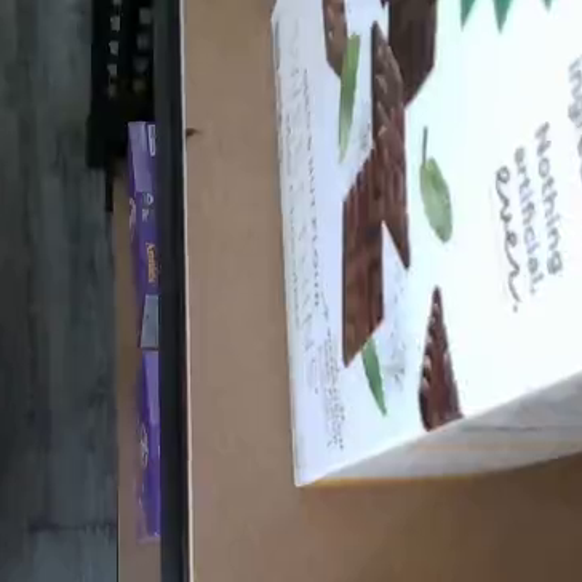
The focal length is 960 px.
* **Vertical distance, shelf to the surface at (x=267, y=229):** 0 millimeters
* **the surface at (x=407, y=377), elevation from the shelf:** 109 millimeters
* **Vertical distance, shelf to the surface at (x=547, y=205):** 166 millimeters
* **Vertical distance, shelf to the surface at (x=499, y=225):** 153 millimeters
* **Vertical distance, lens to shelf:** 269 millimeters
